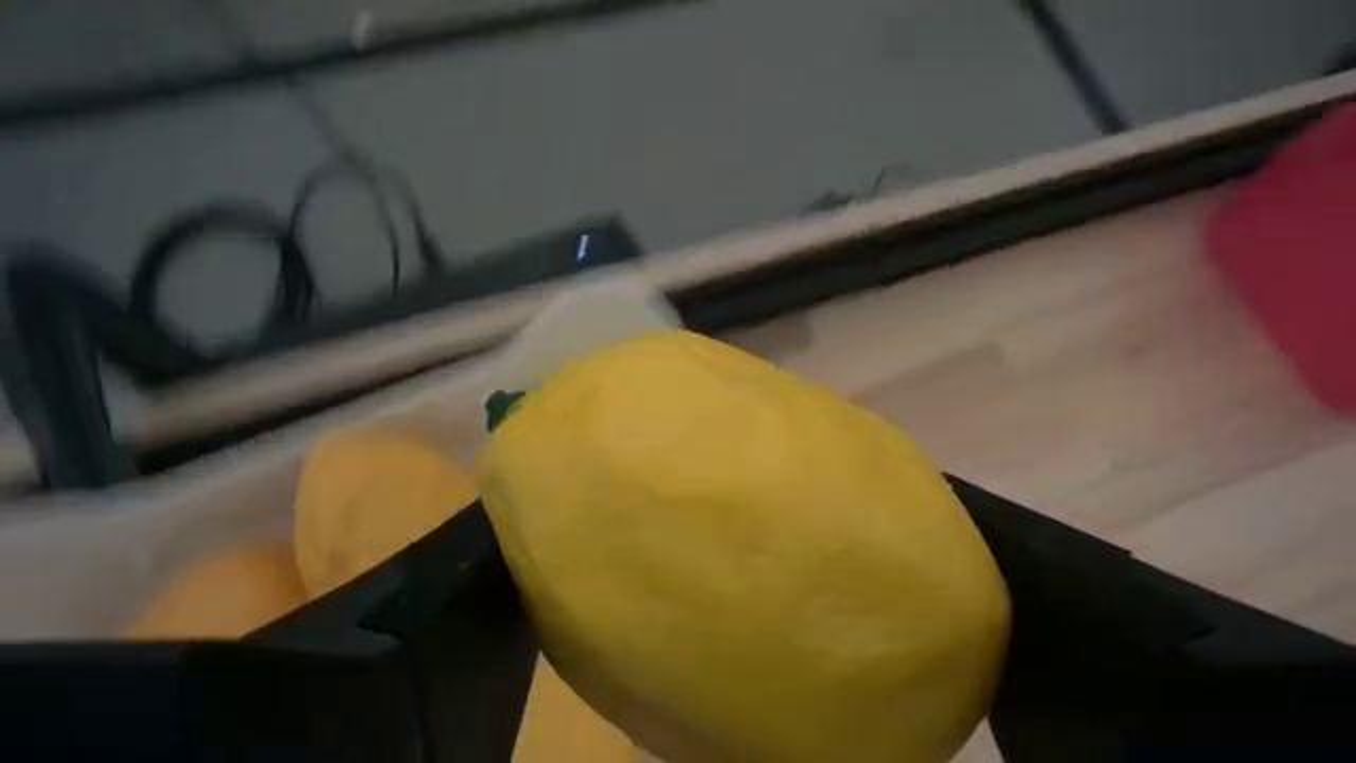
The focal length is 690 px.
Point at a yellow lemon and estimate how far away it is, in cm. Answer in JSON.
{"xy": [746, 552], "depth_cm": 6.5}
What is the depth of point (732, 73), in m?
1.19
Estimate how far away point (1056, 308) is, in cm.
30.8
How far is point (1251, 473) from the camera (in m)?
0.29
